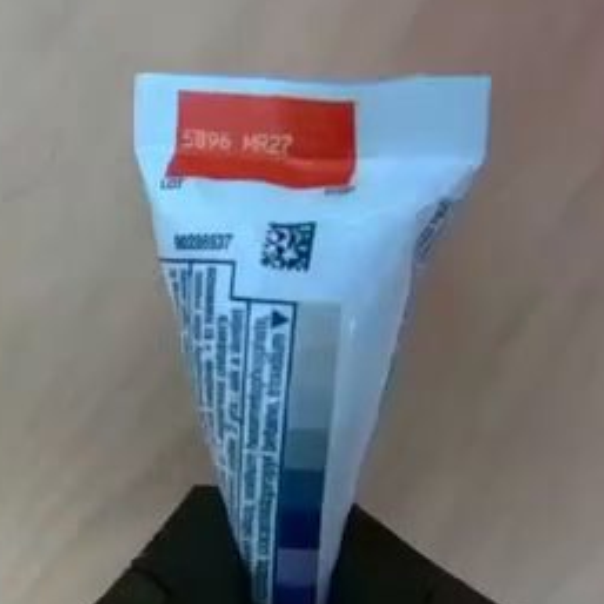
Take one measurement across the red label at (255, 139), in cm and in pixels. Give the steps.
Actual size ≈ 1.8 cm
Endpoints: (177, 134), (355, 147)
Apparent size = sqrt((355 - 177)^2 + (147 - 134)^2) = 178 px
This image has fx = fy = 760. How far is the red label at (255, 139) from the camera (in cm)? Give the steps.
Distance = focal length * actual size / apparent size = 760 * 1.8 / 178 = 7.7 cm
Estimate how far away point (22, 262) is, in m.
0.108
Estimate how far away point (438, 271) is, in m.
0.103
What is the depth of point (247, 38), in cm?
9.7
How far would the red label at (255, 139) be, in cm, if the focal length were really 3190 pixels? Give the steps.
Distance = focal length * actual size / apparent size = 3190 * 1.8 / 178 = 32.3 cm
